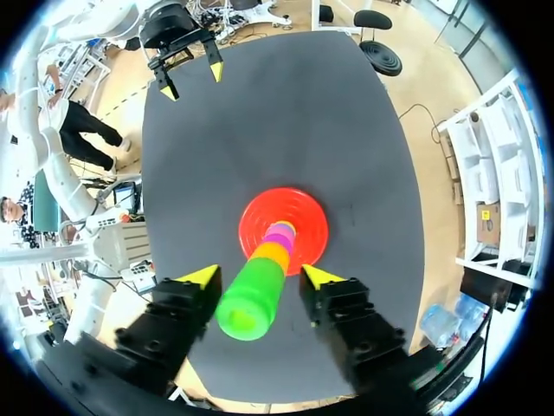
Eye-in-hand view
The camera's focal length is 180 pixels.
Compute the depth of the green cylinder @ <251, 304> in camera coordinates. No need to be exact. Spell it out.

Nine centimetres.

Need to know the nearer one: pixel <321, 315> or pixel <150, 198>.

Pixel <321, 315>.

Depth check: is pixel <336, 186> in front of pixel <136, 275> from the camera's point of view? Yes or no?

Yes.

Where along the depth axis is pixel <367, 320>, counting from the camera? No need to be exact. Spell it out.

Six centimetres.

